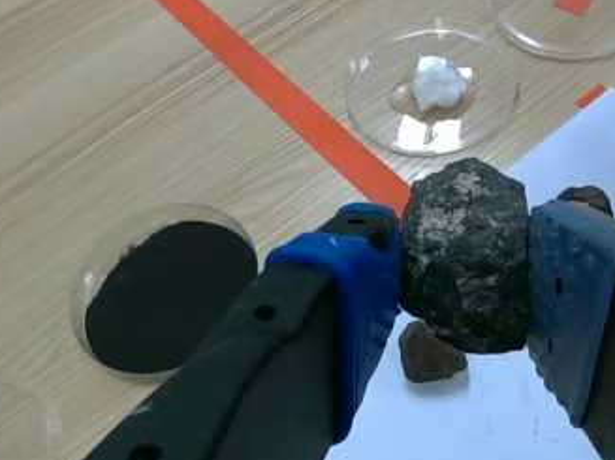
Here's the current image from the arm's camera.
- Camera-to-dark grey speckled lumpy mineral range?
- 0.136 metres.
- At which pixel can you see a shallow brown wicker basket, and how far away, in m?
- I can't see the shallow brown wicker basket here.
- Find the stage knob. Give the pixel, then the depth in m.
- I can't find the stage knob in this picture.
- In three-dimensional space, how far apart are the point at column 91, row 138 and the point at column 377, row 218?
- 0.318 metres.
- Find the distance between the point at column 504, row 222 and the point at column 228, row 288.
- 0.225 metres.
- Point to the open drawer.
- I'd need a view that shows the open drawer, and this one doesn't.
